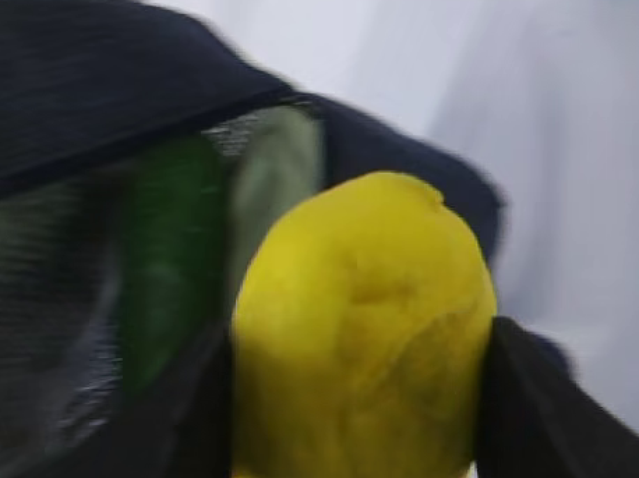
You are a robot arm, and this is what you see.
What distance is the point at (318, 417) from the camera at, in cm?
10.6 cm from the camera.
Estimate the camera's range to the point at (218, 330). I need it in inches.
4.5 in, roughly.
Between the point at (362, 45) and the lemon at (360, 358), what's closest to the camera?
The nearer one is the lemon at (360, 358).
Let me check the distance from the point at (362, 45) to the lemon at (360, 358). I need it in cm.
About 38.5 cm.
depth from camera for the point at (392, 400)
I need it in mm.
107 mm, roughly.
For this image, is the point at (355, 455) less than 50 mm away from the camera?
no
